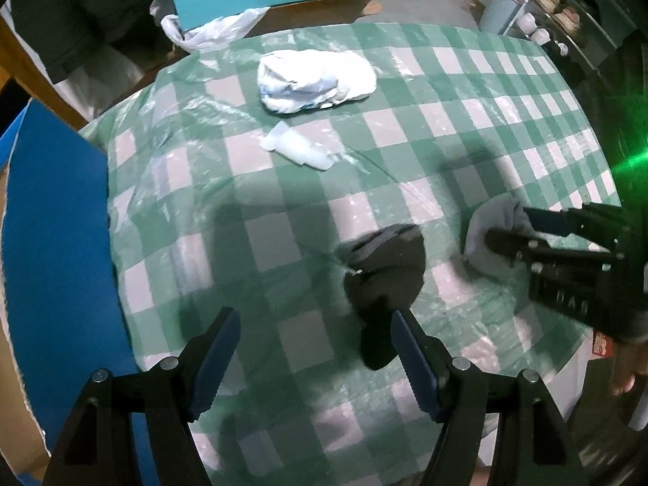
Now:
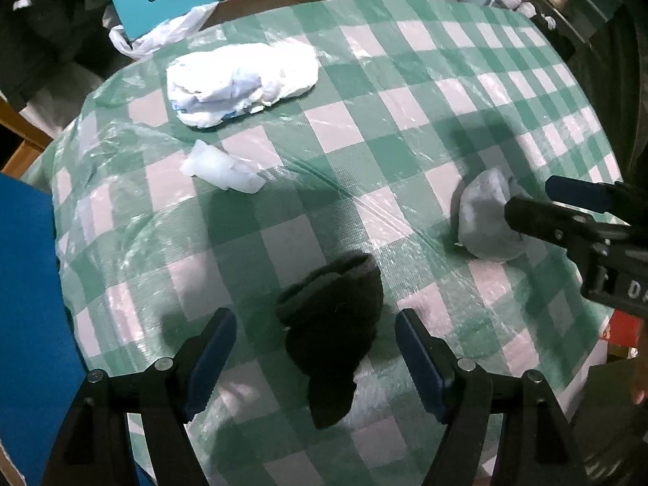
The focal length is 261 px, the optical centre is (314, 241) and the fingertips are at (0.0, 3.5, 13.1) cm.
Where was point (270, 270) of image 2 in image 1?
[335, 233]
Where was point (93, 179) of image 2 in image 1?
[169, 142]
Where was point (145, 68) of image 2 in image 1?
[221, 55]
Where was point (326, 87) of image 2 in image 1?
[378, 95]
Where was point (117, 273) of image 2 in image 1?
[192, 225]
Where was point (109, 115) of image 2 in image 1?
[188, 90]
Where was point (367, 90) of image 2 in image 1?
[410, 102]
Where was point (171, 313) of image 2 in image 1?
[243, 264]
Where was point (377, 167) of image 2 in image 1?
[417, 162]
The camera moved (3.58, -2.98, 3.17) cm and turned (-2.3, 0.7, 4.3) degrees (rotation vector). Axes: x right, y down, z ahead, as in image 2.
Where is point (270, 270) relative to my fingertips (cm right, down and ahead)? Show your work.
Match in image 1: (335, 233)
Lens distortion: small
Without the rotation = (335, 233) rotated by (2.3, -0.7, -4.3) degrees = (331, 221)
Disparity in x = 331 - 270 = 61 px
Pixels from centre = 331 - 314 = 17 px
Depth = (focal length × move right - pixels from centre × move ahead) / disparity = (261 × 3.58 - 17 × 3.17) / 61 = (934.38 - 53.89) / 61 = 880.49 / 61 = 14.4 cm
Right of the camera = (x - centre x) × depth / focal length = (270 - 314) × 14.4 / 261 = -2.4 cm
Down from the camera = (y - centre y) × depth / focal length = (270 - 241) × 14.4 / 261 = 1.6 cm
From the fingertips = (right, down, depth) - fingertips = (-2.4, 1.6, 14.4) - (0.0, 3.5, 13.1) = (-2.4, -1.9, 1.3) cm
Between the fingers? no
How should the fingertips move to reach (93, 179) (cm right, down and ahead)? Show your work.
Match in image 1: (169, 142)
Lens distortion: too large to triangulate
Depth ≈ 12.7 cm
Right of the camera ≈ -15.1 cm
Down from the camera ≈ -4.2 cm
From the fingertips = (right, down, depth) - fingertips = (-15.1, -4.2, 12.7) - (0.0, 3.5, 13.1) = (-15.1, -7.7, -0.4) cm
Between the fingers? no
